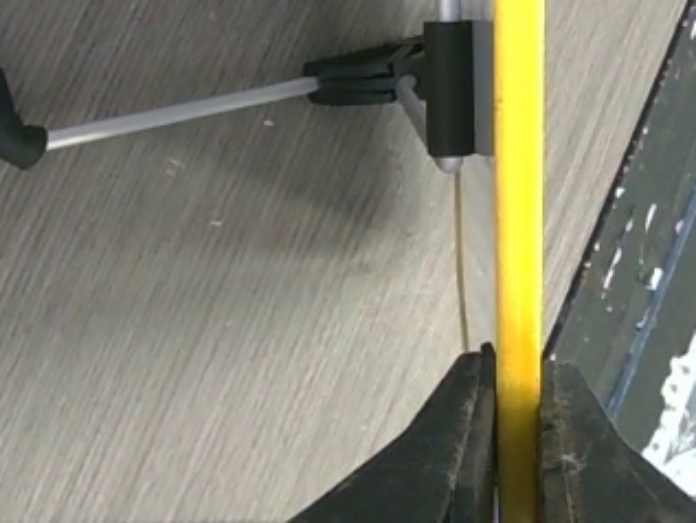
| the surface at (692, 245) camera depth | 0.46 m |
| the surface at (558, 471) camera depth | 0.09 m |
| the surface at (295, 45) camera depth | 0.30 m |
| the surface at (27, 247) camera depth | 0.27 m |
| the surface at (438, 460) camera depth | 0.10 m |
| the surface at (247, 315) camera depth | 0.32 m |
